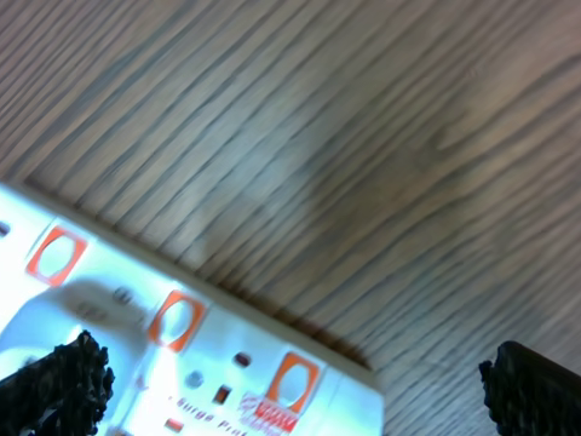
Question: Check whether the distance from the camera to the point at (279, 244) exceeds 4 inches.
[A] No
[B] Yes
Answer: B

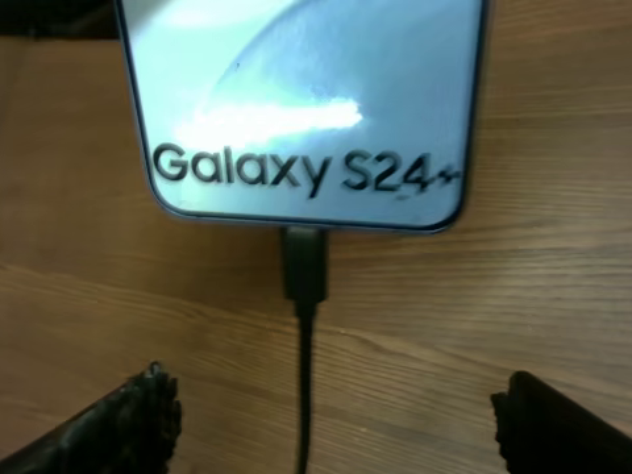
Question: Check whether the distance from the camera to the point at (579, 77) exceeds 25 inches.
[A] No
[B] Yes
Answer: A

